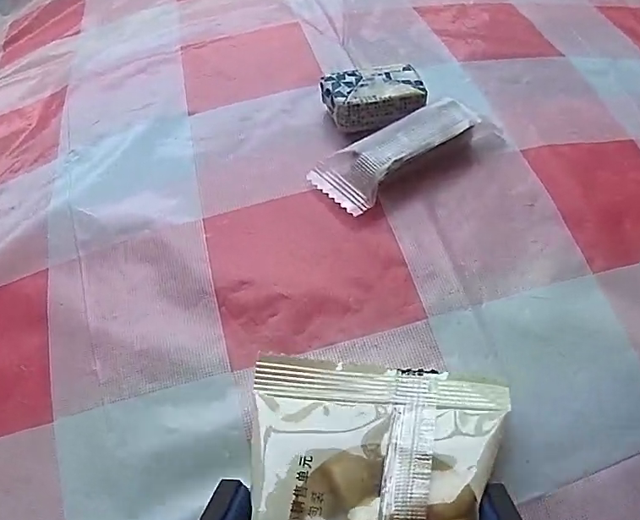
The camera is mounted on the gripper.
I'd like the distance from the camera to pixel (578,309). In centimetres, please. Answer: 14.1 cm
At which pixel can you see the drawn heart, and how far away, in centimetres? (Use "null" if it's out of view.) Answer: null
How far is the small blue-and-white patterned block at (373,94) from me, looking through this camera, in centimetres? (Use "null" if it's out of view.) Answer: 17.6 cm
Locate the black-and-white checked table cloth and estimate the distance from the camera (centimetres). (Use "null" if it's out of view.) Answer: null
